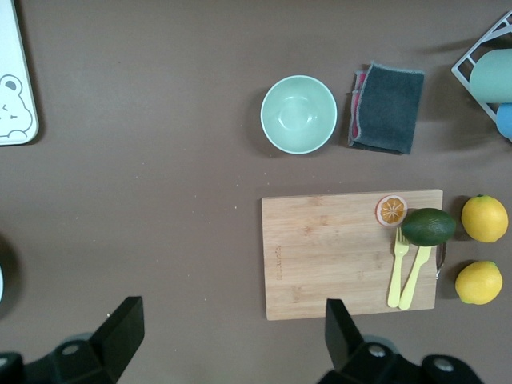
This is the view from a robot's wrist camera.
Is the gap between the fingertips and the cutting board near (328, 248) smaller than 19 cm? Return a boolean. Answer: false
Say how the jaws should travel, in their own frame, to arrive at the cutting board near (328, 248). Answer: 14.3 cm right; 8.7 cm down; 39.2 cm forward
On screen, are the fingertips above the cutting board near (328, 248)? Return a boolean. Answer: false
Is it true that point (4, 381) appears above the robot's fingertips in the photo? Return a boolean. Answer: false
